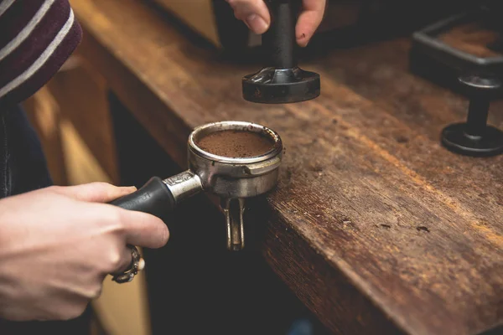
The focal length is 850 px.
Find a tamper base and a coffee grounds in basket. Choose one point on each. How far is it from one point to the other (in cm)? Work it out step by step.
Tamper base: at (281, 85), depth ≈ 62.0 cm
Coffee grounds in basket: at (235, 143), depth ≈ 63.7 cm
Offset in the image plane ≈ 5.3 cm
Depth offset = 63.7 - 62.0 = 1.7 cm
Distance = sqrt(offset in the image plane^2 + depth offset^2) = sqrt(5.3^2 + 1.7^2) = 5.6 cm
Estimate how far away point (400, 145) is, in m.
0.704
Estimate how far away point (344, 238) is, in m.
0.586
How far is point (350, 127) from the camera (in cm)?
73.5
